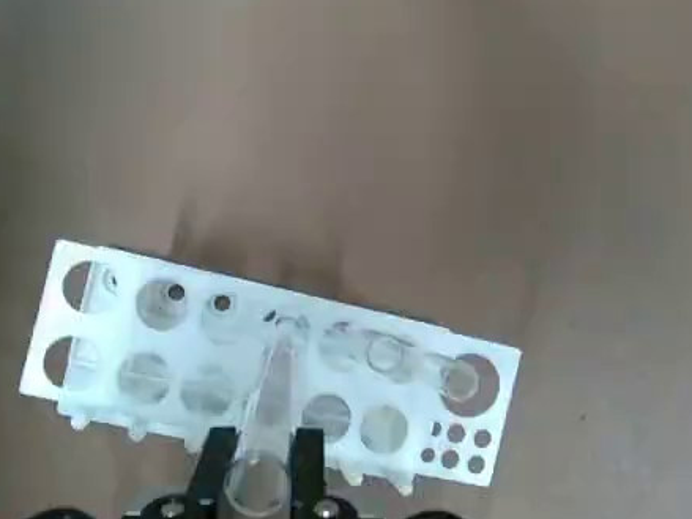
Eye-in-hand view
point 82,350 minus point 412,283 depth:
-12.1 cm
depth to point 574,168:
40.8 cm
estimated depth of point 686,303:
42.5 cm
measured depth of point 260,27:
36.7 cm
